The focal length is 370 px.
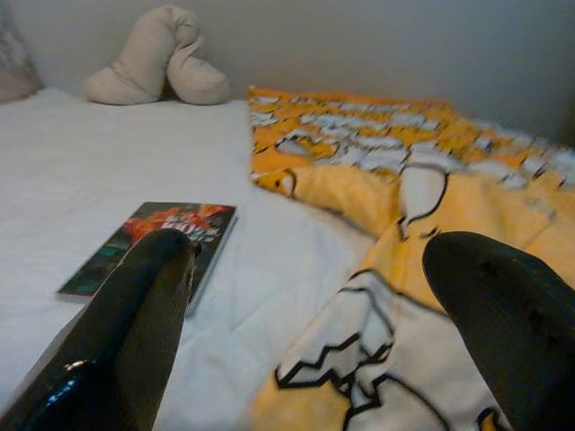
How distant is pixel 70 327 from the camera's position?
62mm

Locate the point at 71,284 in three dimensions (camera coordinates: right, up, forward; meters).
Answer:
(-0.218, -0.070, 0.369)

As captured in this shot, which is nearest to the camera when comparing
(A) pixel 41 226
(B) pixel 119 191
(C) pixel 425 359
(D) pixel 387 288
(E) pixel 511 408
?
(E) pixel 511 408

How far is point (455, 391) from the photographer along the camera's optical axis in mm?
285

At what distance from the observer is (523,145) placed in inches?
34.07

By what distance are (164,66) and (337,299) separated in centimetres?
108.5

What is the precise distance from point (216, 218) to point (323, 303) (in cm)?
19.0

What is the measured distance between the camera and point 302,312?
1.182 feet

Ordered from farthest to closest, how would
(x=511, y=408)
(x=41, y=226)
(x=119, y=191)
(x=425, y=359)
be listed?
(x=119, y=191) → (x=41, y=226) → (x=425, y=359) → (x=511, y=408)

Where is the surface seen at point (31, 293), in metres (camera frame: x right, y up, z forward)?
(-0.256, -0.078, 0.366)

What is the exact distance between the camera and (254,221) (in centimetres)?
50.7

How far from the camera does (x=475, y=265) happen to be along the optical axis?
0.080 metres

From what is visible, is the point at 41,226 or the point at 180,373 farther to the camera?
the point at 41,226

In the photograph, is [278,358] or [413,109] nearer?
[278,358]

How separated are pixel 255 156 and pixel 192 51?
0.665 m

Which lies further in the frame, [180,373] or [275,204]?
[275,204]

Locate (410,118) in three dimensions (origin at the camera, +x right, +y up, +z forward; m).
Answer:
(0.370, 0.291, 1.087)

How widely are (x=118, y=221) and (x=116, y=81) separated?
0.825 m

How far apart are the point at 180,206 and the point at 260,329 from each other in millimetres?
238

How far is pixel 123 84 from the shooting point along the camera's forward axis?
113.5cm

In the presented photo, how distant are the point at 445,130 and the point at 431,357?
2.638 feet

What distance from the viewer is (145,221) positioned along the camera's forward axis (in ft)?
1.560

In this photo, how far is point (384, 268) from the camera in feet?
1.237
